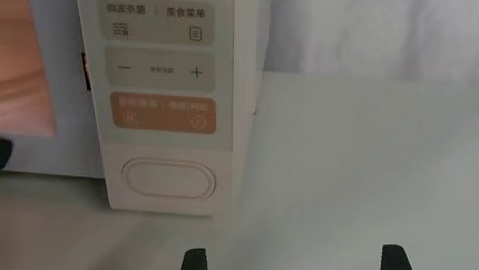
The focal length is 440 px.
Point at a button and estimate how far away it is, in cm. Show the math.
Pixel: (166, 176)
Endpoints: (122, 175), (215, 182)
Size in the image = sqrt((215 - 122)**2 + (182 - 175)**2) = 93 px
Actual size ~ 5.7 cm
Distance = focal length * actual size / size in the image = 440 * 5.7 / 93 = 27.0 cm
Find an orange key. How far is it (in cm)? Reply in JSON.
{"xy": [164, 114], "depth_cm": 24.2}
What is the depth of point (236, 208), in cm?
30.9
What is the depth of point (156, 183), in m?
0.267
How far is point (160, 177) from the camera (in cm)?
26.5
